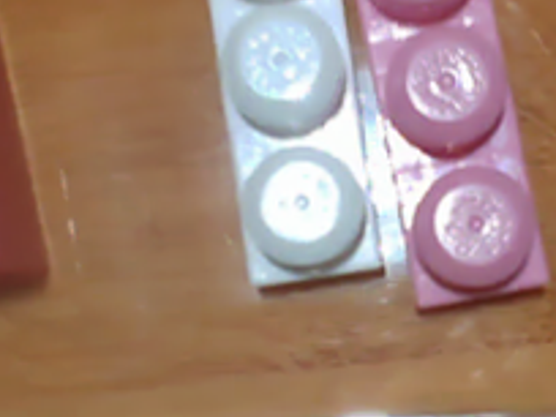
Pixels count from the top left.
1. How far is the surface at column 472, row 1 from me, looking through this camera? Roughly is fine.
Approx. 11 inches.
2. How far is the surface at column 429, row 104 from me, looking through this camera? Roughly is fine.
Approx. 10 inches.
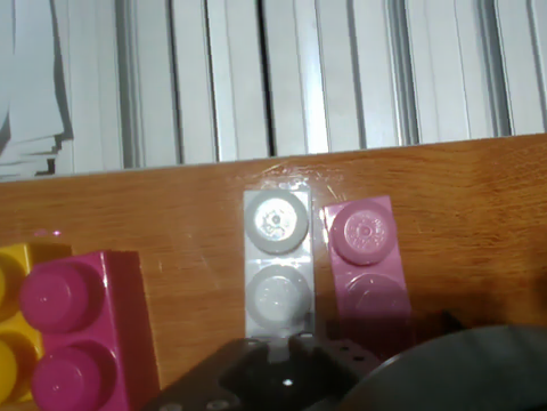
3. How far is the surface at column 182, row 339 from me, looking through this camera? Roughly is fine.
Approx. 10 inches.
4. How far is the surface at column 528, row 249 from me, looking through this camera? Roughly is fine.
Approx. 9 inches.
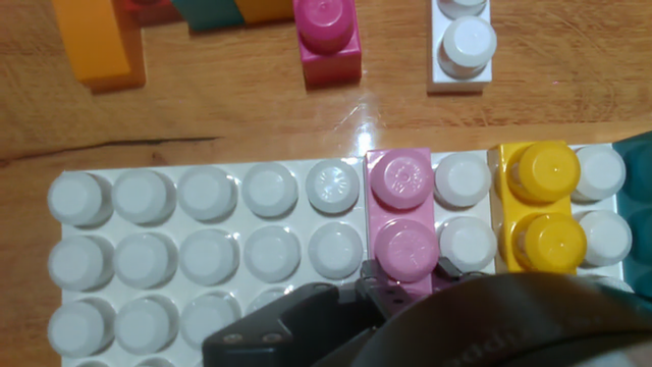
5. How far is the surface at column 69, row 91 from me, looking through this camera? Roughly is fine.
Approx. 11 inches.
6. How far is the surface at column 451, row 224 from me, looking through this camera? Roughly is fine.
Approx. 8 inches.
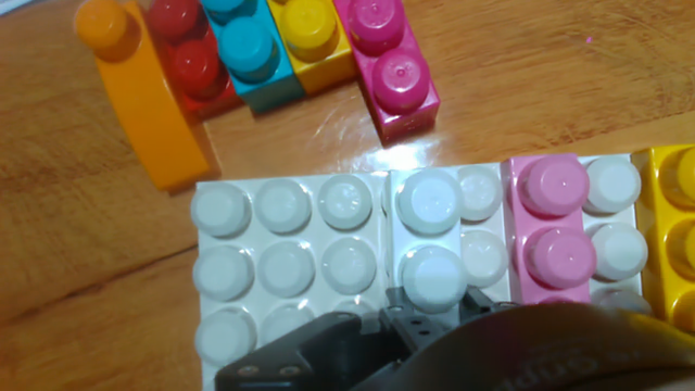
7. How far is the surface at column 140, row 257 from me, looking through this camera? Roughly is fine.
Approx. 11 inches.
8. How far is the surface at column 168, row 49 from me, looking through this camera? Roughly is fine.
Approx. 10 inches.
